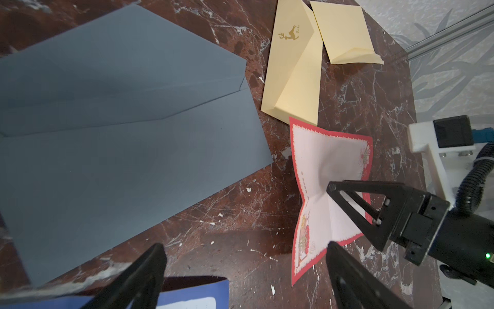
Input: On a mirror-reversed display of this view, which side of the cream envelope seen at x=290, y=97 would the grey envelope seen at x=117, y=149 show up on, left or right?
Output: right
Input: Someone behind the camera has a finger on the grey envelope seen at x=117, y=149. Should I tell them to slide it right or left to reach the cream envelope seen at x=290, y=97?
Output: right
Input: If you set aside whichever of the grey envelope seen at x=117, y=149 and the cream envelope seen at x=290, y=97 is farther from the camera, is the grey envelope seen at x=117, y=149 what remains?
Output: yes
